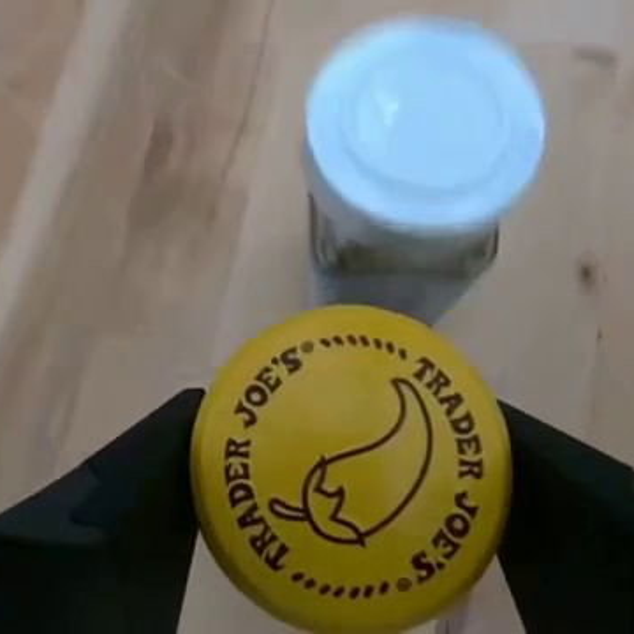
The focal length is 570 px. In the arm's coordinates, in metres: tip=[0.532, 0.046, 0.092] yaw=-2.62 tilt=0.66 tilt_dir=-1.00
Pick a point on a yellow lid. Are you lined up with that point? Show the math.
Yellow lid: at (351, 462)
Spot straight below the gripper: (342, 419)
Gap right in the picture ≈ -0.001 m
Gap up in the picture ≈ -0.010 m
Picture right, in the arm's axes = (cos(yaw), sin(yaw)) = (cos(-2.62), sin(-2.62)) = (-0.867, -0.498)
Picture up, in the arm's axes = (-sin(yaw), cos(yaw)) = (0.498, -0.867)
Move = gap right * picture right + gap up * picture up = -0.001 * (-0.867, -0.498) + (-0.010) * (0.498, -0.867) = (-0.004, 0.009) m
Goal = tip + move = (0.532, 0.046) + (-0.004, 0.009) = (0.528, 0.055) m
Length of the move = sqrt((-0.004)^2 + 0.009^2) = 0.010 m
Lined up (within 0.02 m)? 0.010 < 0.02, so yes
